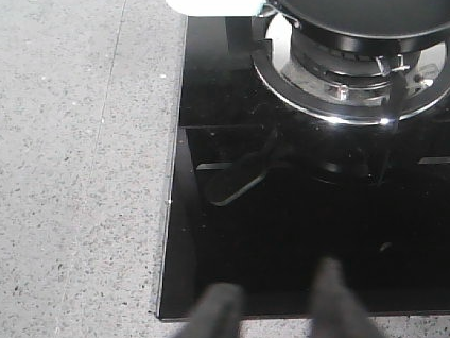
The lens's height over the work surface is 31.1 cm.
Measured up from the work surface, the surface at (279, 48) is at 1.9 cm.
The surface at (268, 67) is 1.7 cm above the work surface.
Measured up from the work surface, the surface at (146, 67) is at 0.0 cm.
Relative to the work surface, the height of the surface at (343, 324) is 21.6 cm.
